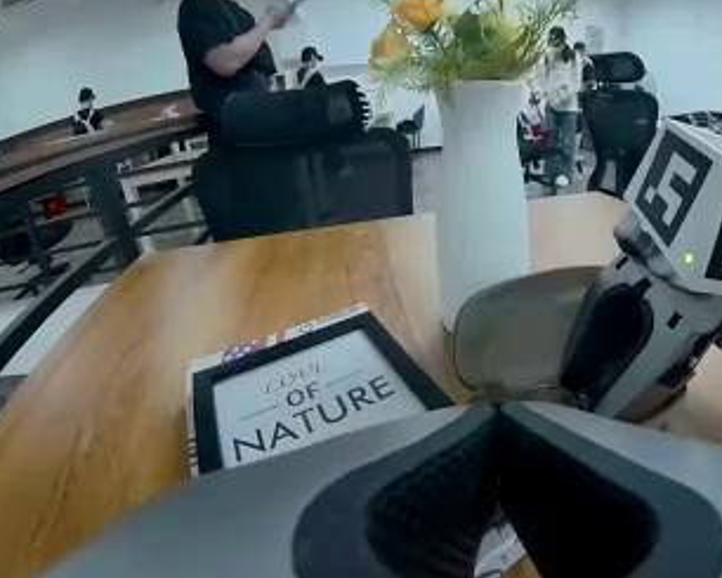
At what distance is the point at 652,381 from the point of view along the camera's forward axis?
0.15m

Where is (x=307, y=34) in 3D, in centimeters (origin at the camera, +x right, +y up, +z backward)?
(-97.3, 350.3, -447.9)

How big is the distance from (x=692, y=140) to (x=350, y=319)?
0.32m

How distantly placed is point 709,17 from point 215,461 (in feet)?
21.51

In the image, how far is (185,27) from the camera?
1.17 meters

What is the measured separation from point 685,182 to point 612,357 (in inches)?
5.88

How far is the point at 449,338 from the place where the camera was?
13.94 inches

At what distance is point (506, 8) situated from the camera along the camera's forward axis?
20.3 centimetres

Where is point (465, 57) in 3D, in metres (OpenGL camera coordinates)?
(0.071, 0.178, -0.232)

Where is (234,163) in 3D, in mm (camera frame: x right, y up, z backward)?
(-314, 288, -858)

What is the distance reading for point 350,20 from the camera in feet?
14.27

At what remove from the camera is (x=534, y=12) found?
0.20 meters

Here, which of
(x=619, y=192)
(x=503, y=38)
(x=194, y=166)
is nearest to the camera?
(x=503, y=38)

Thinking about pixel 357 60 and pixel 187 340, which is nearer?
pixel 187 340

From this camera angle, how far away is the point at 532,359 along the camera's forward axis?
0.904 feet

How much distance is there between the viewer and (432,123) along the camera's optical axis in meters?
5.25

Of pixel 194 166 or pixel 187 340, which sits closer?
pixel 187 340

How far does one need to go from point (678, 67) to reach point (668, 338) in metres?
6.44

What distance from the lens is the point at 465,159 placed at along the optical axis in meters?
0.28

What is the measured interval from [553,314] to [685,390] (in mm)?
136

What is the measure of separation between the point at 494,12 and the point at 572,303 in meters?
0.26

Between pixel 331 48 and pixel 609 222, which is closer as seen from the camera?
pixel 609 222

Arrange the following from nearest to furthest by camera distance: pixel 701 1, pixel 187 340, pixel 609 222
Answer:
pixel 187 340 < pixel 609 222 < pixel 701 1
